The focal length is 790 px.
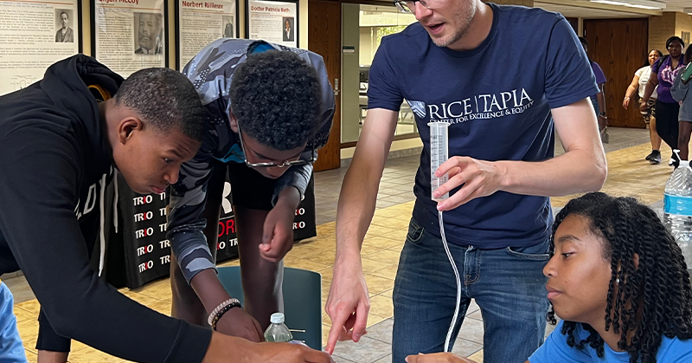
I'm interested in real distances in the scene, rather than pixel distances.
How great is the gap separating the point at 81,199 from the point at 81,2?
16.3 ft

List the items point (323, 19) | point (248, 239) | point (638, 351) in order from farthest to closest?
point (323, 19), point (248, 239), point (638, 351)

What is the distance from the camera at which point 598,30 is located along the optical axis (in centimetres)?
1827

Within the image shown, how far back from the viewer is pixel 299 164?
90.6 inches

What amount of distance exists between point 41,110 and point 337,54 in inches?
382

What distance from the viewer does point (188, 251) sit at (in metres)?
2.19

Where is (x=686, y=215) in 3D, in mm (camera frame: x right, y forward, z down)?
(1448, 3382, 143)

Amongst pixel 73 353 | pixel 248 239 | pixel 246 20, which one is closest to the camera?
pixel 248 239

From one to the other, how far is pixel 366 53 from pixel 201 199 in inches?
382

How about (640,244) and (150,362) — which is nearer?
(150,362)

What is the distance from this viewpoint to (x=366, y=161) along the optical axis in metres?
2.10

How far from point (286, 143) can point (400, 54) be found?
52cm

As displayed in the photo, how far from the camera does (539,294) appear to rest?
2.07 metres

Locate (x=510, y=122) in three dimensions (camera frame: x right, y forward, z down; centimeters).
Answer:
(42, 203, -15)

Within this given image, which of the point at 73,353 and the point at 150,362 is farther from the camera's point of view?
the point at 73,353

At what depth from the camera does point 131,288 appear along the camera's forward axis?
5549 mm

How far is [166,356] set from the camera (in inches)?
53.5

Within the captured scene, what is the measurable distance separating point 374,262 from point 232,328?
4414 millimetres

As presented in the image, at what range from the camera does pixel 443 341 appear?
7.40 ft

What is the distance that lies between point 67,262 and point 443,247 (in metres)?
1.10

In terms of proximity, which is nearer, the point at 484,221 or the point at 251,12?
the point at 484,221

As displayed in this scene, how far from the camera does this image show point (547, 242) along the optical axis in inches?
83.1

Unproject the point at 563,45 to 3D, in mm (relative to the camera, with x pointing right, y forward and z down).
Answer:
(544, 1980, -340)
